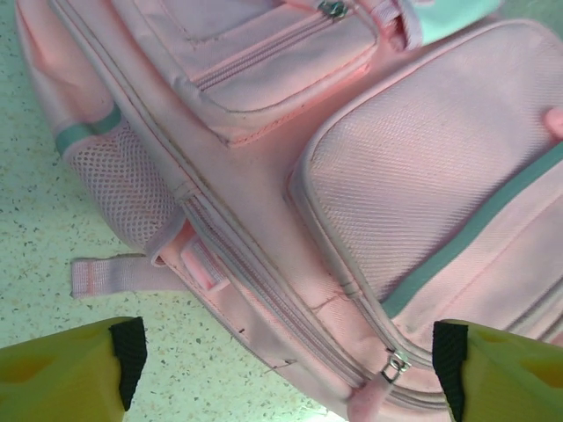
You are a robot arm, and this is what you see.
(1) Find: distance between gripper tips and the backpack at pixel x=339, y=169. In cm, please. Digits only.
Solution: 9.5
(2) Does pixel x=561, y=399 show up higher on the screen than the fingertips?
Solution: no
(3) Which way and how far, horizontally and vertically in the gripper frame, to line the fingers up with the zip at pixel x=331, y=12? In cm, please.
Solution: 2.4 right, 8.5 up
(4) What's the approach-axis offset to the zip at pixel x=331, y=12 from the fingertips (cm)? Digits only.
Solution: 15.1
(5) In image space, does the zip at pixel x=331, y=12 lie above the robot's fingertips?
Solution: yes
